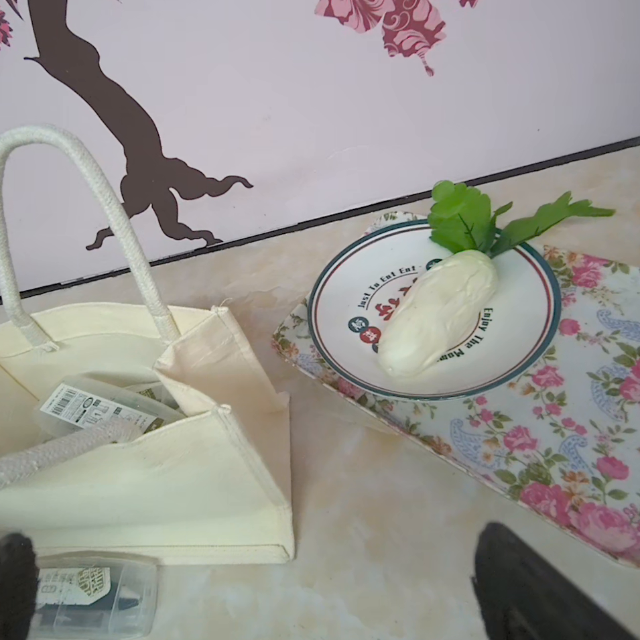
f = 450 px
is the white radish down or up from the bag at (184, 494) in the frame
up
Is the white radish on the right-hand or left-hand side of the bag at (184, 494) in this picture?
right
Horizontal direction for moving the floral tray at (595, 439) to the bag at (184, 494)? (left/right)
left
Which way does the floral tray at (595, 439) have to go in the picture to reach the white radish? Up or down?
up
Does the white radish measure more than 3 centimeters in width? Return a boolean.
true
